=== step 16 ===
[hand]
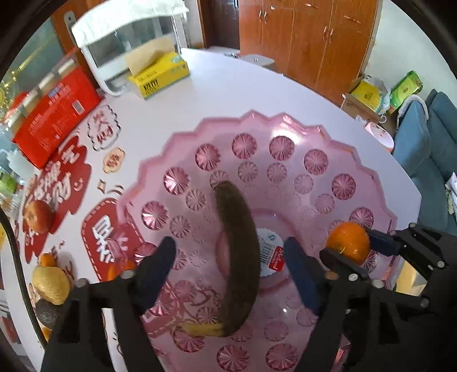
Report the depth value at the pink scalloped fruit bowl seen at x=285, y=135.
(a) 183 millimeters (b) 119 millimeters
(a)
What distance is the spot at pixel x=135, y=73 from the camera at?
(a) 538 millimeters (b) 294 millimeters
(b)
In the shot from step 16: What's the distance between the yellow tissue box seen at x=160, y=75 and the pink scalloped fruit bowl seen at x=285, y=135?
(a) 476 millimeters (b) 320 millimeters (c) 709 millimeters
(b)
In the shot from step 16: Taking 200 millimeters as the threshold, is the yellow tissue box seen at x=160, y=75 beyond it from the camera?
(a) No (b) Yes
(b)
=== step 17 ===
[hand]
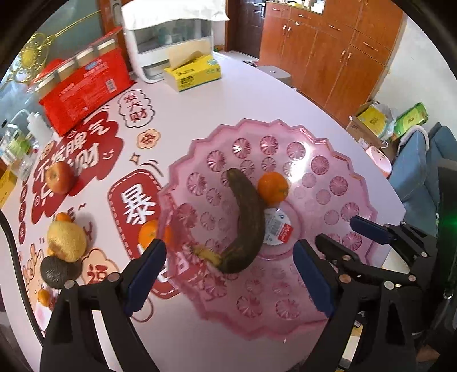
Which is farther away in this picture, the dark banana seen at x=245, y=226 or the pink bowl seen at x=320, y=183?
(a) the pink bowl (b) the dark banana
(a)
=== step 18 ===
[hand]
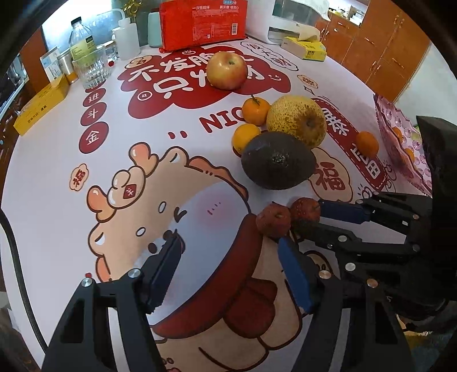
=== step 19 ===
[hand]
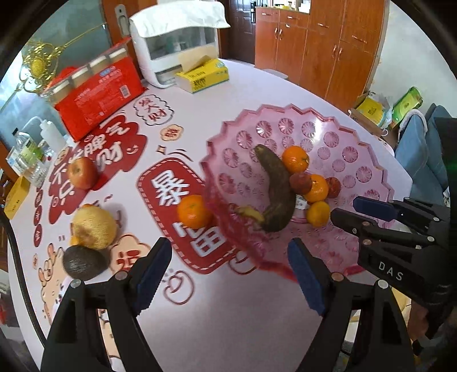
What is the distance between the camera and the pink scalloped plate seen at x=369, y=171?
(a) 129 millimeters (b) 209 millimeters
(b)
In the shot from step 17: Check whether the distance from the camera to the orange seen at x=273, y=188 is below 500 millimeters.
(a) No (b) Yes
(b)
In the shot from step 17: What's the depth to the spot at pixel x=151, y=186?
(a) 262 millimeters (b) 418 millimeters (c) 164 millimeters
(a)
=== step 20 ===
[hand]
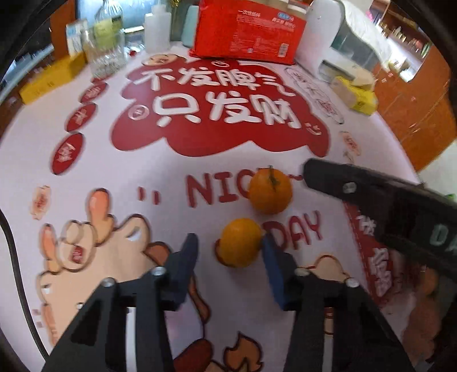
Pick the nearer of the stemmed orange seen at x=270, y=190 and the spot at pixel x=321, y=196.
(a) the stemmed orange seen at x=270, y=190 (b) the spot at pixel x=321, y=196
(a)
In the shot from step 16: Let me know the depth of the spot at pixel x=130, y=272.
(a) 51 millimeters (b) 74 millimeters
(b)
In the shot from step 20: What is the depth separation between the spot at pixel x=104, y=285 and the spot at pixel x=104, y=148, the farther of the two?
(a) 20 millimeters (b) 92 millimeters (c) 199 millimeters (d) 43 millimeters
(b)
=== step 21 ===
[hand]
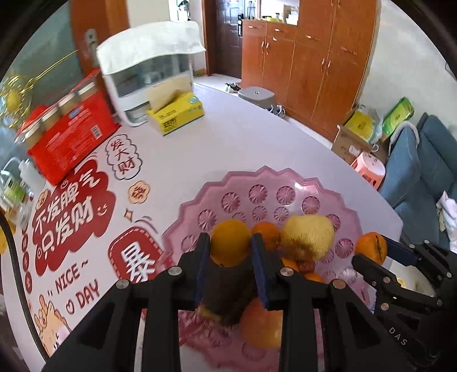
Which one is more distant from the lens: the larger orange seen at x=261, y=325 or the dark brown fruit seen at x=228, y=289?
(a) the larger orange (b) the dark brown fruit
(b)
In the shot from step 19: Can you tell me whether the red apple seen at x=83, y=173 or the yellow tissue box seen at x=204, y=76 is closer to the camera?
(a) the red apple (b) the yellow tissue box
(a)
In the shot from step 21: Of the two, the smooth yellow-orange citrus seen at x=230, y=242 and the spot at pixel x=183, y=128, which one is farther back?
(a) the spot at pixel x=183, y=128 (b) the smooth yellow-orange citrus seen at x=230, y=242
(a)
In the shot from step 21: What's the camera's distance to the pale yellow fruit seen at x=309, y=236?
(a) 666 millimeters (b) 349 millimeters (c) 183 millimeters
(c)
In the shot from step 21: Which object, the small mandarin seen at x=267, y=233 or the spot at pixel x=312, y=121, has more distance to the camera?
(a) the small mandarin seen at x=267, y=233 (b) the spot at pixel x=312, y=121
(b)
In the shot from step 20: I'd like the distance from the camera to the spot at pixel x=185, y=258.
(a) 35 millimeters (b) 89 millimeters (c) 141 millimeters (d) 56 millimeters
(b)
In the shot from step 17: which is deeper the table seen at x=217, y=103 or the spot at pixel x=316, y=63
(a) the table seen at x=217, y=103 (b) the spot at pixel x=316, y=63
(b)
